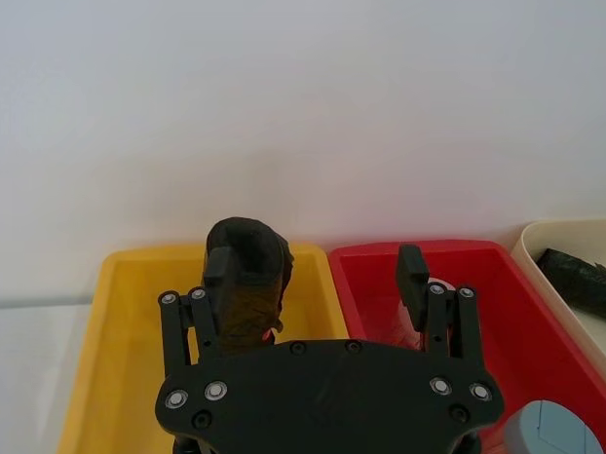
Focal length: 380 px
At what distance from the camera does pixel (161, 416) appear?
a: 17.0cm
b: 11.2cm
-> b
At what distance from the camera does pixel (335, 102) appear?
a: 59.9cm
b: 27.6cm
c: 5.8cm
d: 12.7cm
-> b
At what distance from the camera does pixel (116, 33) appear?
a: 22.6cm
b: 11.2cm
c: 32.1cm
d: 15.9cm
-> a
